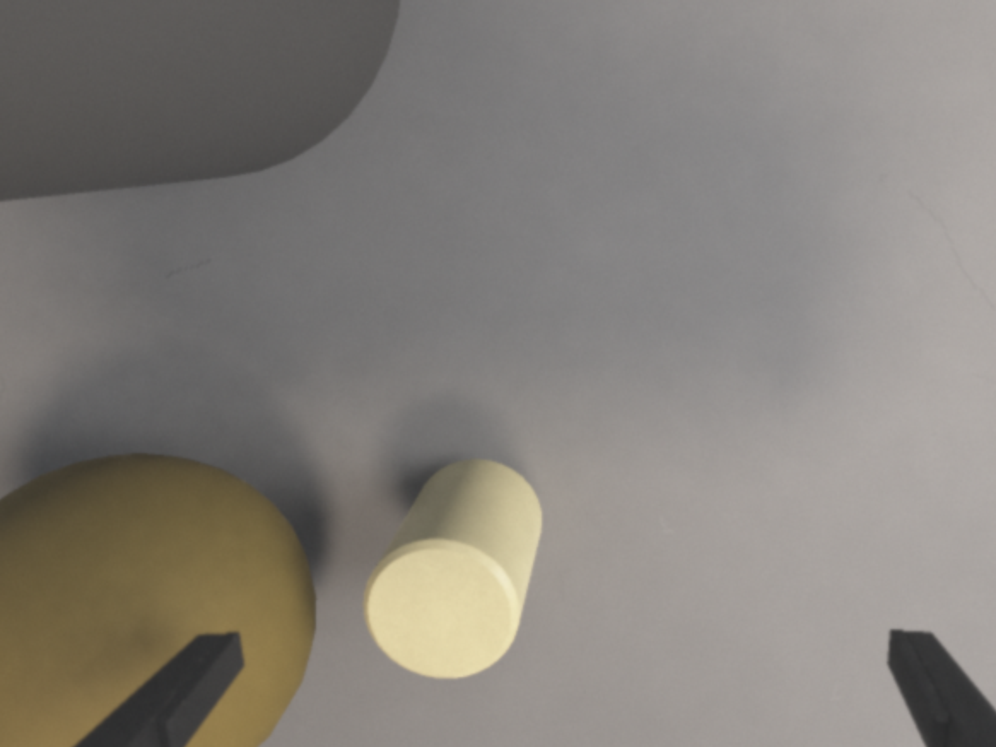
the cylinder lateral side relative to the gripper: left
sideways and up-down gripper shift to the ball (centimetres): left by 7.2, up by 0.2
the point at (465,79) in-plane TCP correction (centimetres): left by 2.3, up by 8.5
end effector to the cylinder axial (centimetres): 2.2
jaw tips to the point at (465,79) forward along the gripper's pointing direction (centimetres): 6.3
